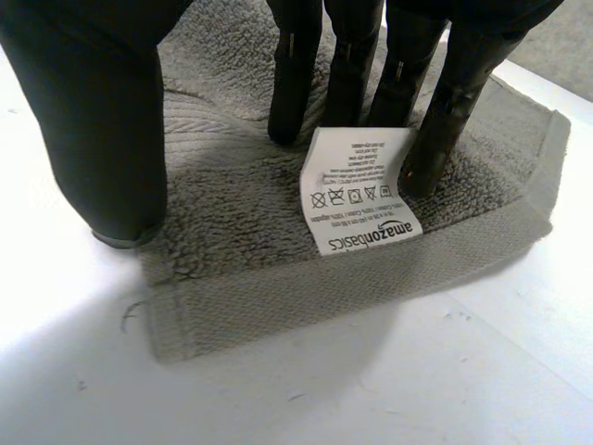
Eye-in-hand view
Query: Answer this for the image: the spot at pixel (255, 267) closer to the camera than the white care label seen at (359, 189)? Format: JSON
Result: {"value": true}
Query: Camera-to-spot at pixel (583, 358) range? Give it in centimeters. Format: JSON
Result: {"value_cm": 13.1}
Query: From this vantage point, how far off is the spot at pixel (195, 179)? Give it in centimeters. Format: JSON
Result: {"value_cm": 12.6}
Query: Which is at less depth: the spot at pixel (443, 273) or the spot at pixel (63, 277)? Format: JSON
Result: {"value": "spot at pixel (63, 277)"}
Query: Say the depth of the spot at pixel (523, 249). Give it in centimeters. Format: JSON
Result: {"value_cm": 16.4}
